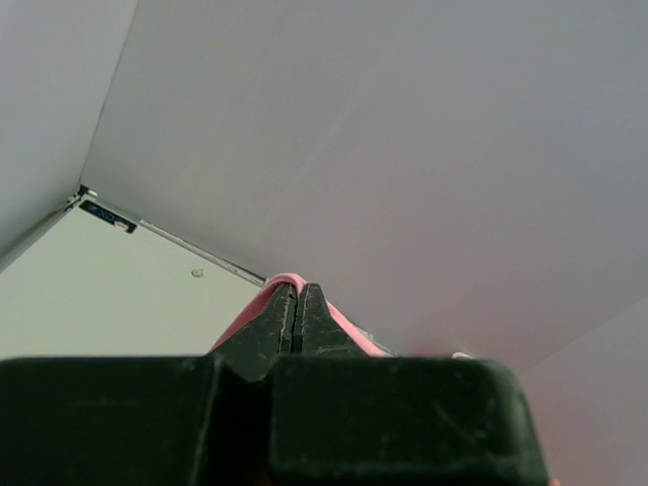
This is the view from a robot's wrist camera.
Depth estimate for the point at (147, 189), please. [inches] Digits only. 33.3
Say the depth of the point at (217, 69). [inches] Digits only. 27.2
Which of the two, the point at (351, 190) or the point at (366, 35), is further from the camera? point at (351, 190)
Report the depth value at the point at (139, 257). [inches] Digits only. 30.5
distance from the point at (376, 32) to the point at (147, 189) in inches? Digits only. 21.6
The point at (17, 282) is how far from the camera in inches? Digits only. 23.9
